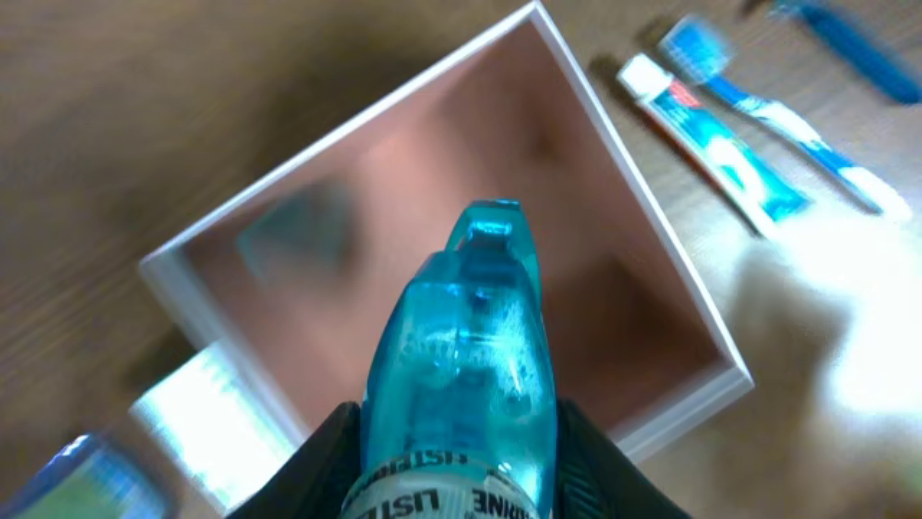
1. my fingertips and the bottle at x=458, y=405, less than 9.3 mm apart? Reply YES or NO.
NO
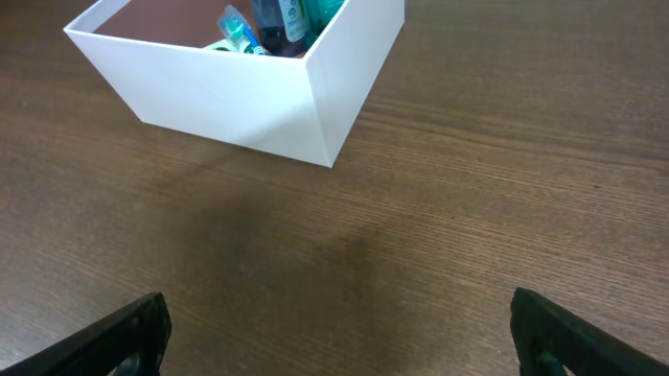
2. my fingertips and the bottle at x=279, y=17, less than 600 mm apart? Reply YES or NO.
YES
